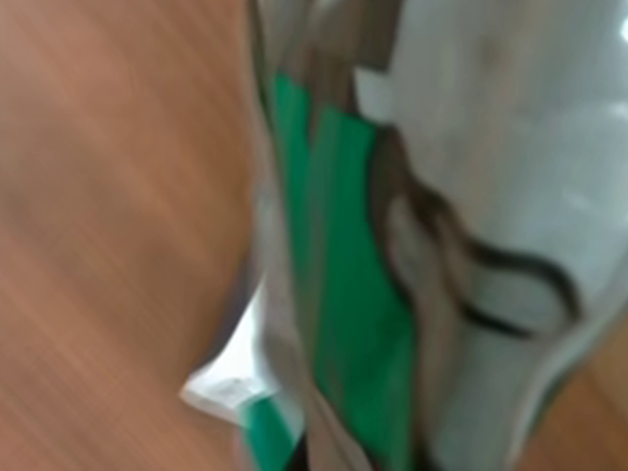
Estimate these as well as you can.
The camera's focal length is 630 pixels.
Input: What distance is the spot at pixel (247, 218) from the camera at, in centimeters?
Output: 35.7 centimeters
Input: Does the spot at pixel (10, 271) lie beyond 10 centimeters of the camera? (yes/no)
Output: Yes
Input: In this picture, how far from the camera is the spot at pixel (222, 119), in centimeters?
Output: 36.4 centimeters
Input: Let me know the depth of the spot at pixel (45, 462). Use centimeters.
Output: 28.1 centimeters
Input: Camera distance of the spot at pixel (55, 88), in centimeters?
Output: 32.1 centimeters
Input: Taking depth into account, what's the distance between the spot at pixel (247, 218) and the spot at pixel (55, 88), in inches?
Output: 4.6 inches
